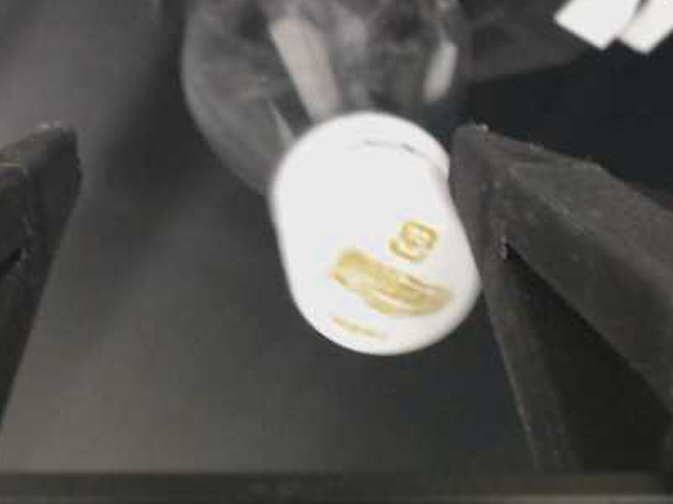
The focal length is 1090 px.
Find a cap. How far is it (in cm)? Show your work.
Location: (375, 251)
Opposite edges: (341, 116), (402, 352)
Apparent span = sqrt((402 - 341)^2 + (352 - 116)^2) = 244 px
True span ≈ 4.0 cm
Distance = focal length * true span / apparent span = 1090 * 4.0 / 244 = 17.9 cm
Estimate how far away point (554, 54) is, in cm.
26.9
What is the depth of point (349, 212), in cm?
16.9
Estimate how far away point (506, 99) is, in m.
0.377
